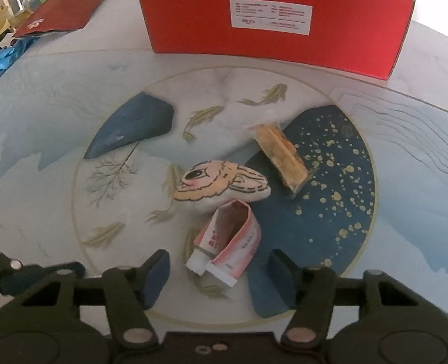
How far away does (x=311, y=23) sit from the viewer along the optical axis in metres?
0.224

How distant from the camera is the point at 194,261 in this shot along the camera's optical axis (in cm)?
15.3

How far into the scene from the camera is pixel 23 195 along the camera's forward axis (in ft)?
0.665

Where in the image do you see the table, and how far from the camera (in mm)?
[430, 175], 186 mm

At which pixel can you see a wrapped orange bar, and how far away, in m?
(281, 156), 0.185 m

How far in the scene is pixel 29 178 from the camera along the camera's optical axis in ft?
0.699

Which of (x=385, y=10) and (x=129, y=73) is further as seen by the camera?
(x=129, y=73)

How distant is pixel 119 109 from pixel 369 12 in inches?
10.06

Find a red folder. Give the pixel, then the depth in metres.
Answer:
(63, 7), 0.397 metres

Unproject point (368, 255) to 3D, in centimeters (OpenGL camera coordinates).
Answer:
(9.4, -4.7, -15.8)

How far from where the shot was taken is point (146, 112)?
24.2 centimetres

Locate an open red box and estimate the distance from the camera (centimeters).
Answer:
[272, 23], 23.5 centimeters

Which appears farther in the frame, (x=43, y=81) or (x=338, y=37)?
(x=43, y=81)

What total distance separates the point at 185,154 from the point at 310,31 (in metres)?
0.171

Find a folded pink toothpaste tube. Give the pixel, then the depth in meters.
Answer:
[227, 246], 0.141 meters

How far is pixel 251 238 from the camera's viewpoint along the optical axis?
0.152m

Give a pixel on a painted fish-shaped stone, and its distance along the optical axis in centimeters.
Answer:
(220,185), 15.2 centimeters

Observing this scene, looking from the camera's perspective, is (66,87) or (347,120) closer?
(347,120)

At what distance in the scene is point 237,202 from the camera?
15.3 centimetres

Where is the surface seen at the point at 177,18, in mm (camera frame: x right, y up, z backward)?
(-48, 172, -252)

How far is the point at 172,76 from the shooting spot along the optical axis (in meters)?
0.271

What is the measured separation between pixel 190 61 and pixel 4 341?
299 mm

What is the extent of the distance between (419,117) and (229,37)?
213 millimetres
